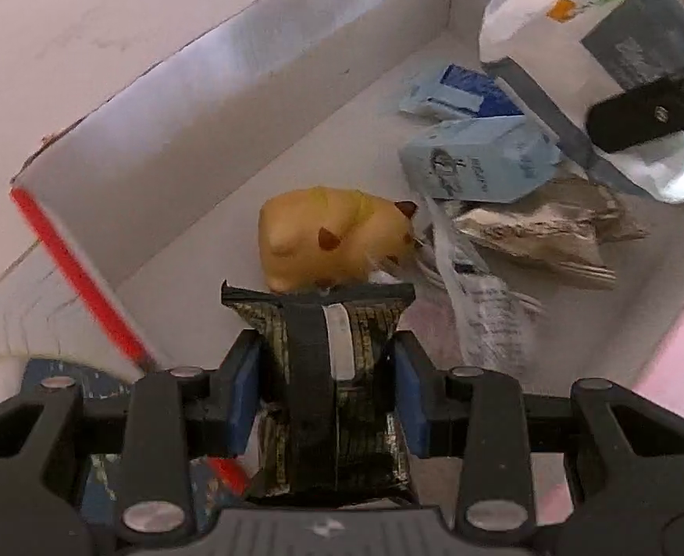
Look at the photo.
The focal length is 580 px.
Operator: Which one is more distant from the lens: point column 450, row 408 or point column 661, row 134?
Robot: point column 661, row 134
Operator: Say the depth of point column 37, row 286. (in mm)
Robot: 301
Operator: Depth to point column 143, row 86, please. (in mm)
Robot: 218
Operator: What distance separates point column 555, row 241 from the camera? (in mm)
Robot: 259
